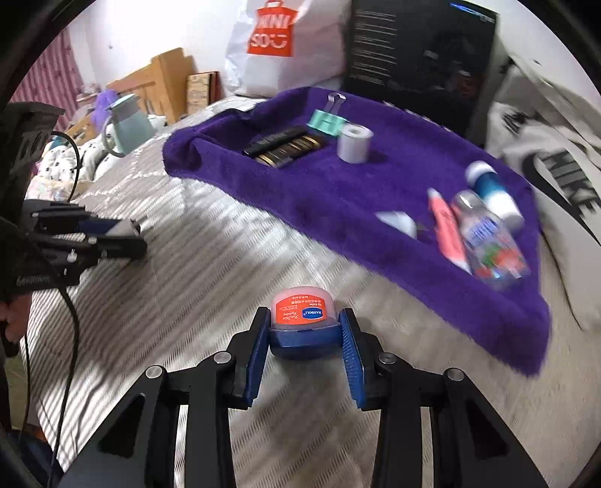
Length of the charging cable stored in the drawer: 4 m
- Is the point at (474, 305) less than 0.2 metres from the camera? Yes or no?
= Yes
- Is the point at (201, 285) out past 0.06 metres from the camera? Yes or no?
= Yes
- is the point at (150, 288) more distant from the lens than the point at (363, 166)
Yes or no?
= No
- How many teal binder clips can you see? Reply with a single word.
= One
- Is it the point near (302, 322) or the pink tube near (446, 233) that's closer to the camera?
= point near (302, 322)
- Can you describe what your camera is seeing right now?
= A gripper is closed around a small jar above a light ribbed bedspread, with a purple cloth holding assorted small items behind it and another gripper device at the left.
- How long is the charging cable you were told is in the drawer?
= The charging cable in the drawer is 4 m long.
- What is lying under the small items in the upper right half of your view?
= It is a purple towel or cloth.
